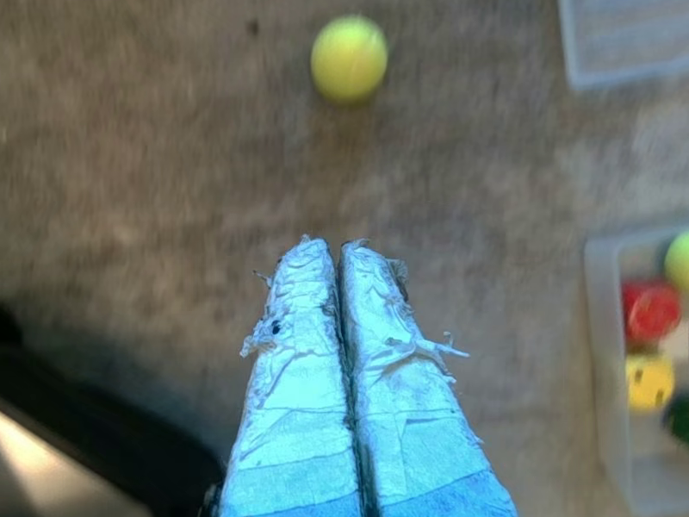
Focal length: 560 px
- the yellow die at pixel column 649, row 383 depth from viewpoint: 21.0 inches
- estimated width of the yellow die at pixel column 649, row 383: 1.9 inches
- the yellow die at pixel column 649, row 383 / the red die at pixel column 649, row 311 distance: 2.8 inches
- the flat ribbed translucent tray camera distance: 20.1 inches
